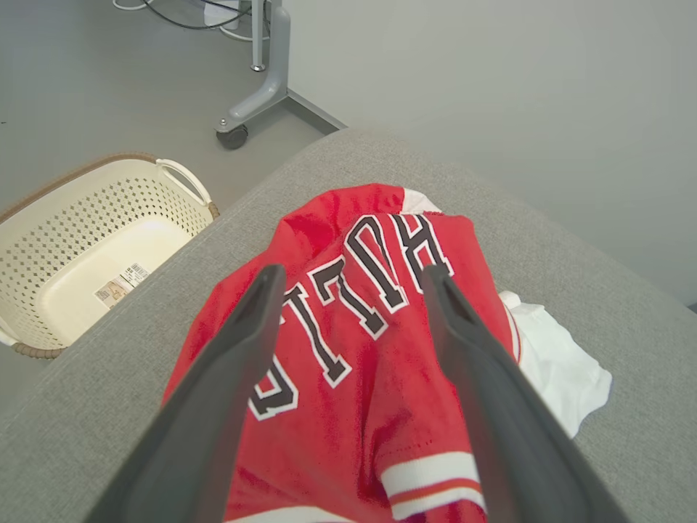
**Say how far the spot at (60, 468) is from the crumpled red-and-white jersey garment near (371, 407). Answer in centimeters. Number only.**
20.0

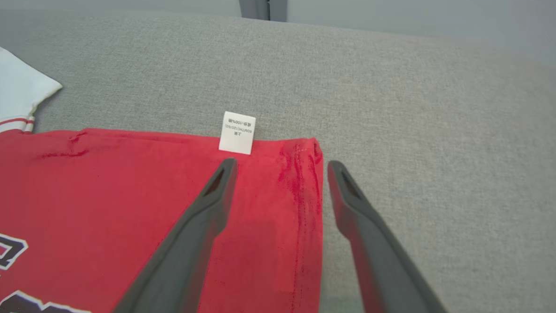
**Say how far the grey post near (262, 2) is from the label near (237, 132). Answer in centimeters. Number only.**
46.0

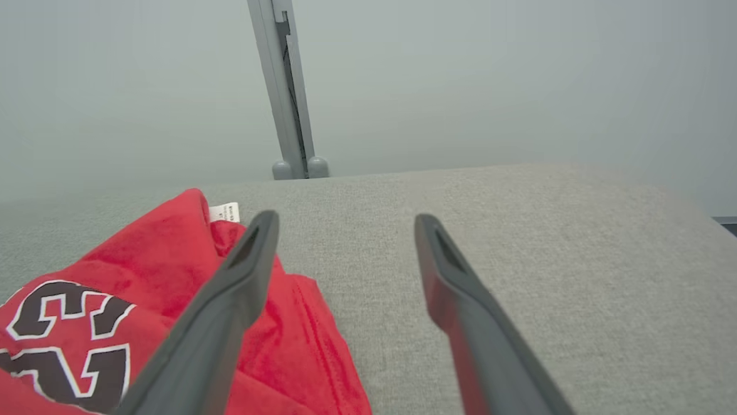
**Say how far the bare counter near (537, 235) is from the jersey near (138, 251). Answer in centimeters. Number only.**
30.5

